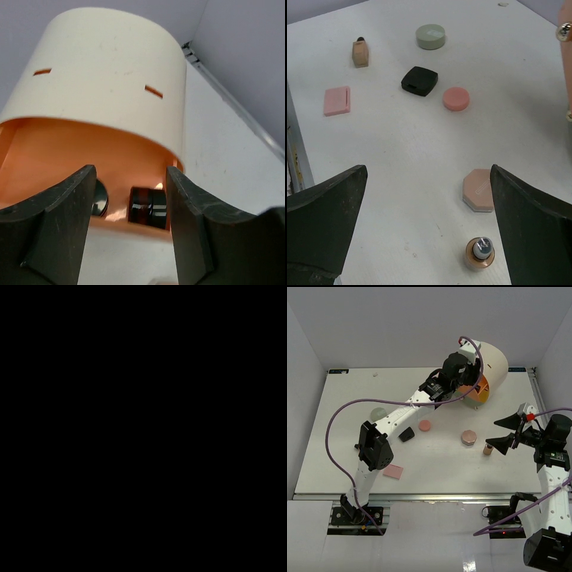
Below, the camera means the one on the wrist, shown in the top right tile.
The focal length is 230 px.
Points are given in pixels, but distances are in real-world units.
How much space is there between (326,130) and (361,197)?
0.380 m

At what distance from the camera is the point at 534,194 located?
0.316ft

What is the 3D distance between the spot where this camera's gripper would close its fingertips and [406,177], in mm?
266

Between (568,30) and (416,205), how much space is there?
320 mm

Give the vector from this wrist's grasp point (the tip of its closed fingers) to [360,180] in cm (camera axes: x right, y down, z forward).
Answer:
(-4.1, 0.5, -0.7)

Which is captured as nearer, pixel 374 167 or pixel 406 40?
pixel 374 167

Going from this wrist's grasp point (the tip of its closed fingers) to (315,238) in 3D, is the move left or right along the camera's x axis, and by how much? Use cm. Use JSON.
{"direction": "left", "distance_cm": 4.3}

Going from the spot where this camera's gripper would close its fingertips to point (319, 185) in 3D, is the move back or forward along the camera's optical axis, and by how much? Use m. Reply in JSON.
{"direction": "back", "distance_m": 0.041}

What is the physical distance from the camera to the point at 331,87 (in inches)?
21.76

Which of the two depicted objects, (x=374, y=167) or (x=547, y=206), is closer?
(x=547, y=206)

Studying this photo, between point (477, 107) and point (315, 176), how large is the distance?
34.0 centimetres

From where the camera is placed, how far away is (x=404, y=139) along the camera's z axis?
0.455 meters

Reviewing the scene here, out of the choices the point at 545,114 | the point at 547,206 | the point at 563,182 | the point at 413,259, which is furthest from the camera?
the point at 545,114

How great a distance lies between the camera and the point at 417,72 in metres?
0.530

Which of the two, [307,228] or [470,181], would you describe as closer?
[307,228]

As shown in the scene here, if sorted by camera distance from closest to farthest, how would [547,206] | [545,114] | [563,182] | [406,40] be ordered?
[547,206], [563,182], [545,114], [406,40]

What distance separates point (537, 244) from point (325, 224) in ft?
0.277

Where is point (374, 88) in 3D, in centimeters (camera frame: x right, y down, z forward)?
(-12.7, -12.3, 54.0)

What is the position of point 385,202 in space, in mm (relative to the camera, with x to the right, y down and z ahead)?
(-73, 99, 387)

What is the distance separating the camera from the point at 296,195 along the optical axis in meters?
0.096

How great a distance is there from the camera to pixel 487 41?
1.992 feet

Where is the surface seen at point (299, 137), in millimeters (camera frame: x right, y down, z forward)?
(-265, -10, 482)

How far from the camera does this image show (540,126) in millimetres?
447

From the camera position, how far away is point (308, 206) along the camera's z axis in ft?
0.281

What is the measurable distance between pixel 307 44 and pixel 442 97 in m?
0.434

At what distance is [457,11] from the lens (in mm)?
700

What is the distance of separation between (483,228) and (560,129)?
25.0 cm
